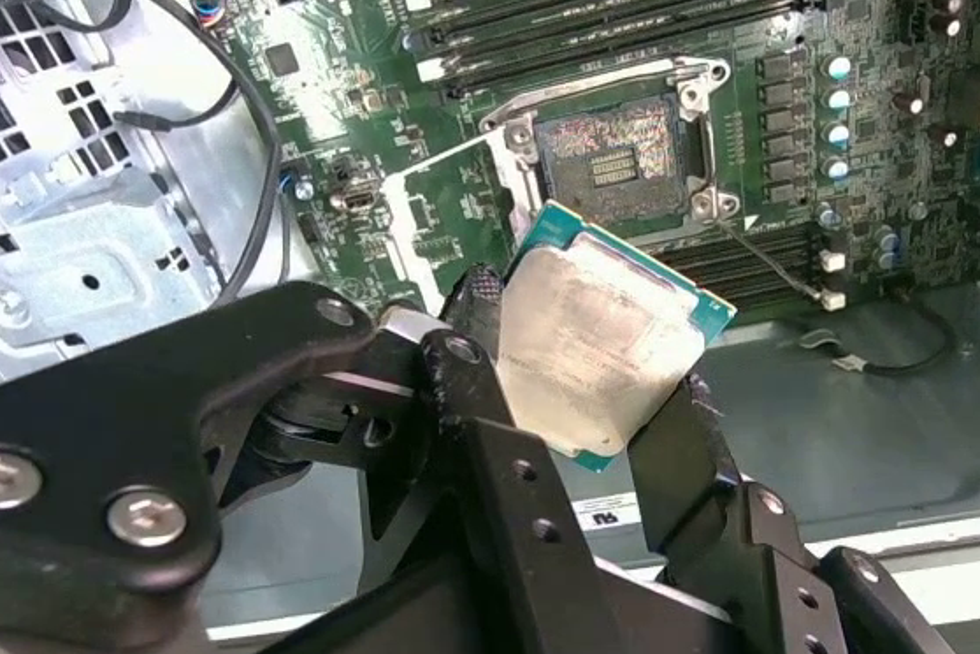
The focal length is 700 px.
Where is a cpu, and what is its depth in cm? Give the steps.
Position in the image: (599, 359)
Endpoints: (503, 293), (670, 393)
Apparent span = sqrt((670 - 503)**2 + (393 - 293)**2) = 195 px
Real span ~ 3.9 cm
Distance from the camera = focal length * real span / apparent span = 700 * 3.9 / 195 = 14.0 cm
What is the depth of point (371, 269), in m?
0.329
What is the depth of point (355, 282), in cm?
33.3
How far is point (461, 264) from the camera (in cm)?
32.7
